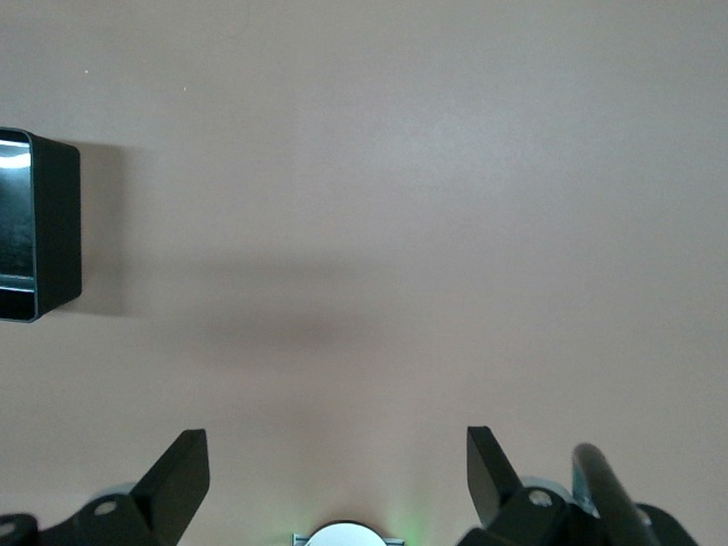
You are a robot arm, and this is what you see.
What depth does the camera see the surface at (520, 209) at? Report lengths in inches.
24.5 in

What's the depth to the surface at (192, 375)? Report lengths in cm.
68.4 cm

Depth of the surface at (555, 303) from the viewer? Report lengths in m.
0.646 m

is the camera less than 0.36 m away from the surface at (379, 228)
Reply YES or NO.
NO

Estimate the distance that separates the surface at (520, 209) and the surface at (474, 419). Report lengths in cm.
32.6 cm

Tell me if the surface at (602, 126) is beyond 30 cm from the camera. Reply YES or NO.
YES

